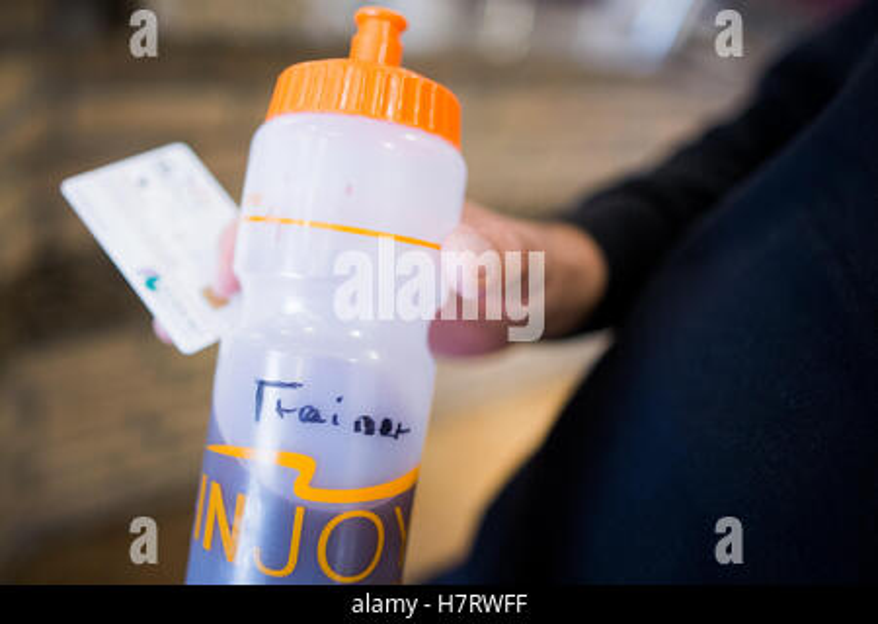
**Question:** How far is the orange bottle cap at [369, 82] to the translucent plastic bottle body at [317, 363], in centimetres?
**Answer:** 9.9cm.

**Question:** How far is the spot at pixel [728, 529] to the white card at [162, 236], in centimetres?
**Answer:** 24.6cm.

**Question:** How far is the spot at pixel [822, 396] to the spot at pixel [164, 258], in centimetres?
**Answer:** 25.0cm.

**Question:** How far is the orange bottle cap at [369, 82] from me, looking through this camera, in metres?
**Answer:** 0.262m.

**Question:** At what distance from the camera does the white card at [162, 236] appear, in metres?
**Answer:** 0.309m.

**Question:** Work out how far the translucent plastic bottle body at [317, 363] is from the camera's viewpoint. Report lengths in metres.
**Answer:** 0.262m.

